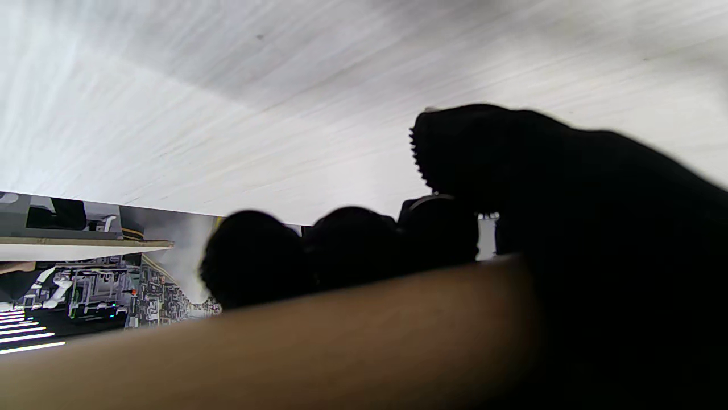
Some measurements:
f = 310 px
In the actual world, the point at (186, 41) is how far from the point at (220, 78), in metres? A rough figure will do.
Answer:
0.02 m
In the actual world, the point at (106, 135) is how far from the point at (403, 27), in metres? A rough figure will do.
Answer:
0.17 m
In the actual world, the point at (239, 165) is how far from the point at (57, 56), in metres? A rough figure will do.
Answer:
0.13 m
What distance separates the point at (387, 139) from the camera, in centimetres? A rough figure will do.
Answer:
19 cm
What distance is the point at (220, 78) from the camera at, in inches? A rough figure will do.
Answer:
5 in
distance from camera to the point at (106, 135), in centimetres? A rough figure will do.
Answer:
17 cm
